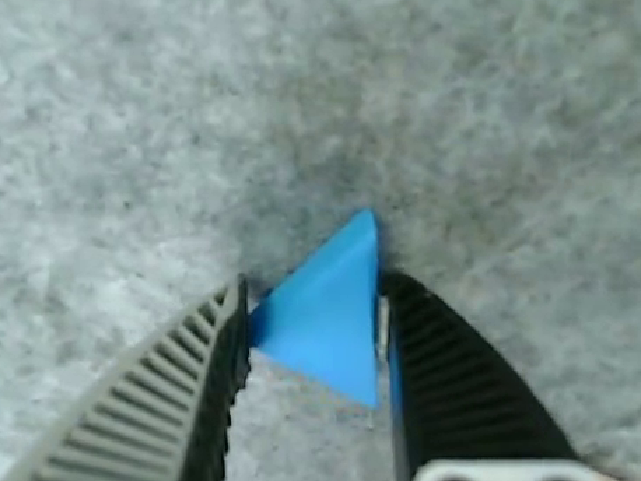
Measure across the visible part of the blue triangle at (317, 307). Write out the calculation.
True span: about 2.2 cm
Edge pixels: (258, 306), (377, 308)
Span in the image = sqrt((377 - 258)^2 + (308 - 306)^2) = 119 px
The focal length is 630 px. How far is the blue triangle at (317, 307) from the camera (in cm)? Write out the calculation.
Depth = focal length * true span / span in the image = 630 * 2.2 / 119 = 11.6 cm
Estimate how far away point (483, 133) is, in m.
0.09
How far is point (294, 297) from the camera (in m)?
0.11
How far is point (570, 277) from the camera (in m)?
0.10
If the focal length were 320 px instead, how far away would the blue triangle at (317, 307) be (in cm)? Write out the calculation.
Depth = focal length * true span / span in the image = 320 * 2.2 / 119 = 5.9 cm
